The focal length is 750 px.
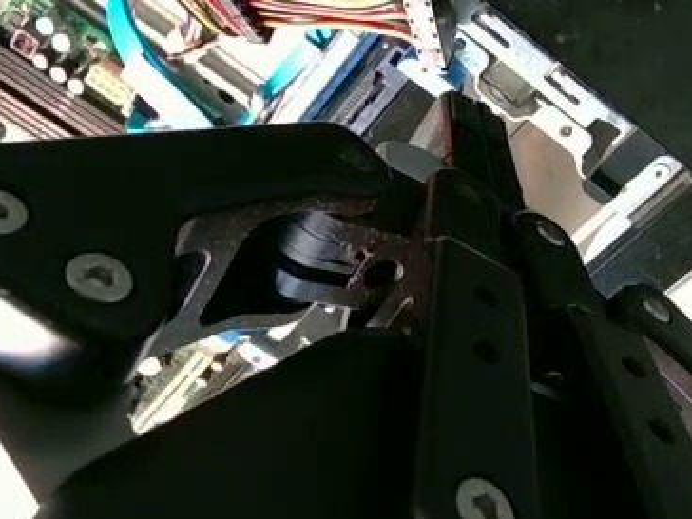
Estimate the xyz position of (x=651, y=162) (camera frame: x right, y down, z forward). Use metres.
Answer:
(0.075, -0.024, 0.178)

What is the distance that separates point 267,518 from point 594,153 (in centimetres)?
14.5

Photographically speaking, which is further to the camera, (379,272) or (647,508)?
(379,272)

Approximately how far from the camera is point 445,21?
0.501 ft

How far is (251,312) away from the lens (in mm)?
124

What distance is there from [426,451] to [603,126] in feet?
0.451

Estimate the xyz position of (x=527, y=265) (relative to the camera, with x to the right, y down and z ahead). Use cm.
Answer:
(2.8, 0.1, 11.4)

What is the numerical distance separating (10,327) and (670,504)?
0.066 meters

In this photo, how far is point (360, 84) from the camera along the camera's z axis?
197 mm

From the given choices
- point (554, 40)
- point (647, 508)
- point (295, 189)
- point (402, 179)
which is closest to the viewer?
point (647, 508)

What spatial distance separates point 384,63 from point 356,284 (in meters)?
0.085

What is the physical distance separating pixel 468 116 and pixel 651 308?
0.198 feet

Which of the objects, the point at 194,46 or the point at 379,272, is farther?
the point at 194,46

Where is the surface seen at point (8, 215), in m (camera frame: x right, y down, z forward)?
(-0.034, -0.005, 0.079)

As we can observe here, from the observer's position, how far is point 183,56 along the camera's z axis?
34.1 centimetres

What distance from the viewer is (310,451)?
7.4 cm

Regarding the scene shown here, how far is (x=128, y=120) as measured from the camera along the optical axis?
12.84 inches

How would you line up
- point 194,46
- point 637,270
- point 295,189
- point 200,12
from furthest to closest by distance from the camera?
point 194,46 > point 200,12 > point 637,270 > point 295,189

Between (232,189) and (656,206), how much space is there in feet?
0.405

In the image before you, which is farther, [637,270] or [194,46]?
[194,46]

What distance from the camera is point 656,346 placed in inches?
4.45

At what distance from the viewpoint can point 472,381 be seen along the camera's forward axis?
0.080m

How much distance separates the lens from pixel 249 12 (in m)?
0.171
